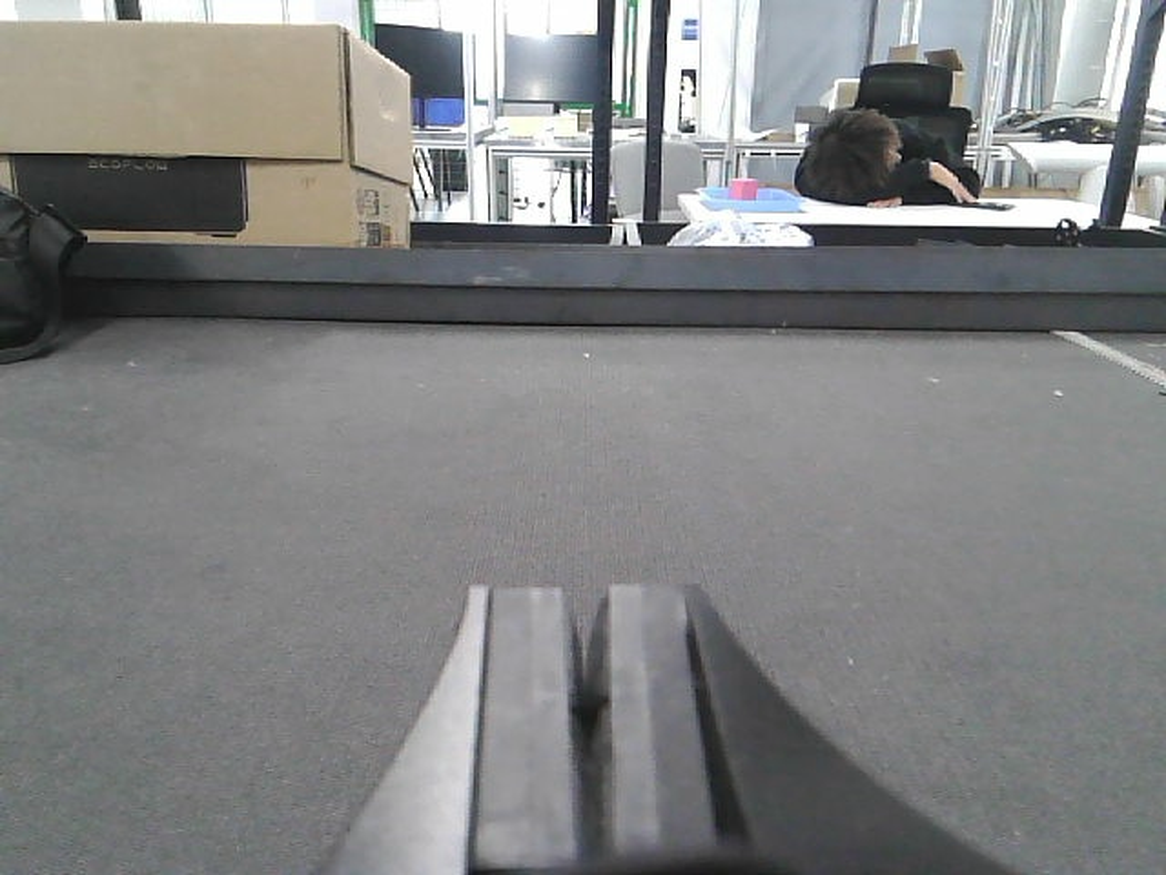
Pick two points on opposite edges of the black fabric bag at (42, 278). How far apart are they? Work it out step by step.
Physical span: about 12.6 cm
Endpoints: (42, 208), (42, 350)
Span in the image = 350 - 208 = 142 px
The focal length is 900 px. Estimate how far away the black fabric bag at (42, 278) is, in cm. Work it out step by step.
Depth = focal length * physical span / span in the image = 900 * 12.6 / 142 = 79.9 cm
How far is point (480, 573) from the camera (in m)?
0.455
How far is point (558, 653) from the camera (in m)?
0.096
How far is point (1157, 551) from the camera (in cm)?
47.8
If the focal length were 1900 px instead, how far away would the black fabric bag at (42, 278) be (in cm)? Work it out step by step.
Depth = focal length * physical span / span in the image = 1900 * 12.6 / 142 = 168.6 cm
